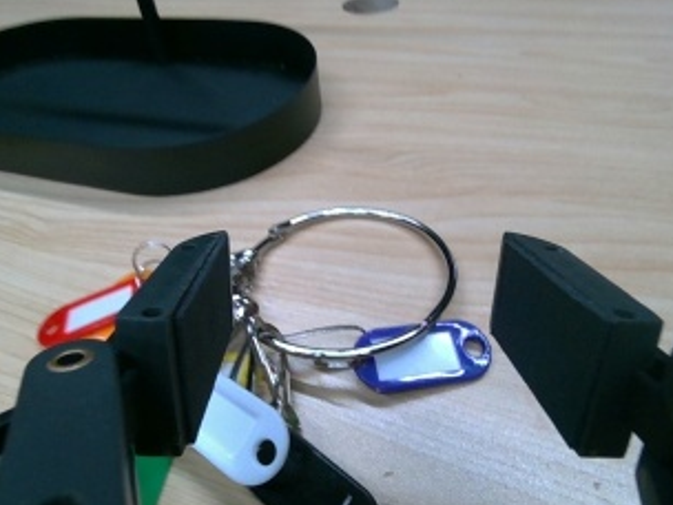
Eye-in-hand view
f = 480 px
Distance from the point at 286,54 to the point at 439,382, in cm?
25.0 centimetres
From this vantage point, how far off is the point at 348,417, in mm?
156 millimetres
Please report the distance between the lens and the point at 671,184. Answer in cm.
22.2 centimetres
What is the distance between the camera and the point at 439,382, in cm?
15.8 centimetres
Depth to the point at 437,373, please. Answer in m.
0.158 metres
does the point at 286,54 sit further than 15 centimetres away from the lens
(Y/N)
Y
